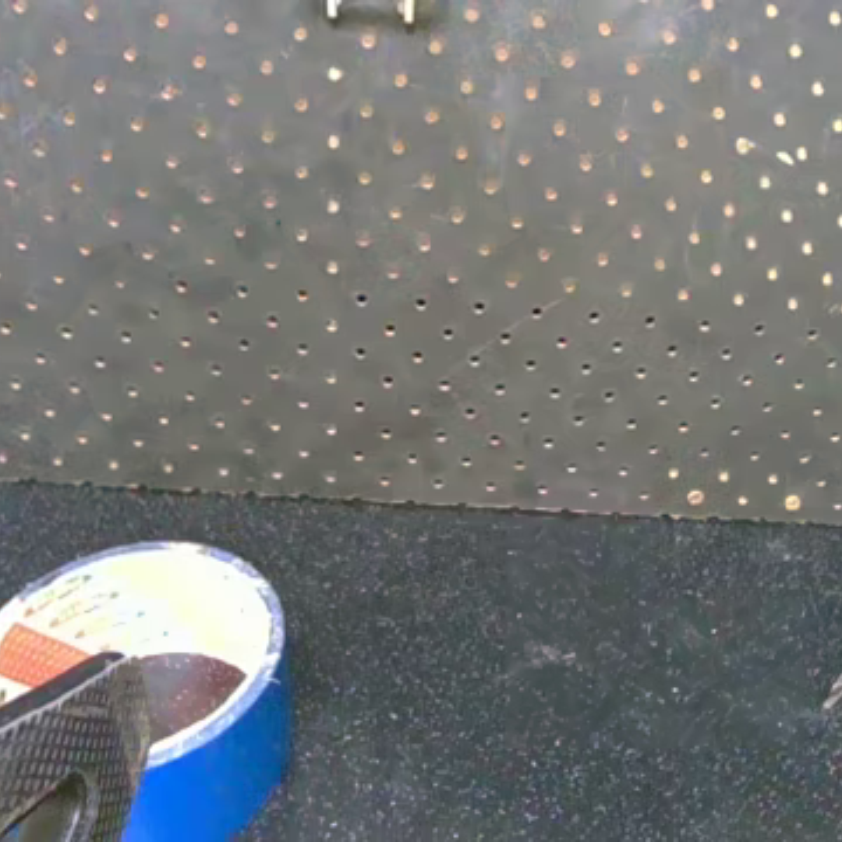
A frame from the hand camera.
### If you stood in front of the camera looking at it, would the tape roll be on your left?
no

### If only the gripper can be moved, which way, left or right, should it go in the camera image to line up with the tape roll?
left

